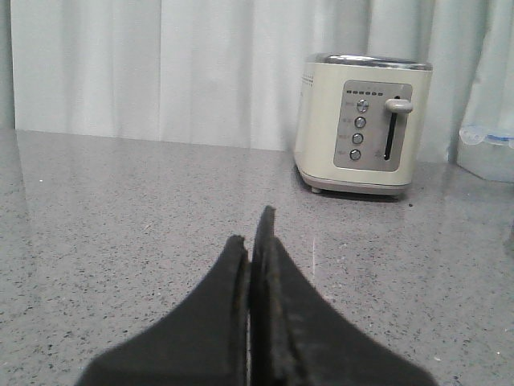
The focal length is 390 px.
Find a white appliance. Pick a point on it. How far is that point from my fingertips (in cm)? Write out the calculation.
Where the fingertips would meet: pixel (255, 289), depth ≈ 11.6 cm
White appliance: pixel (363, 104), depth ≈ 48.0 cm
Ahead = object depth − fingertip depth = 48.0 − 11.6 = 36.4 cm
Right of the fingertips ≈ 12.9 cm
Down from the fingertips ≈ -12.1 cm
Total distance = √(ahead² + right² + down²) = √(36.4² + 12.9² + (-12.1)²) = 40.5 cm
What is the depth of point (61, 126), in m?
0.77
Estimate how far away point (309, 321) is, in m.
0.07
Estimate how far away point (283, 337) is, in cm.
6.5
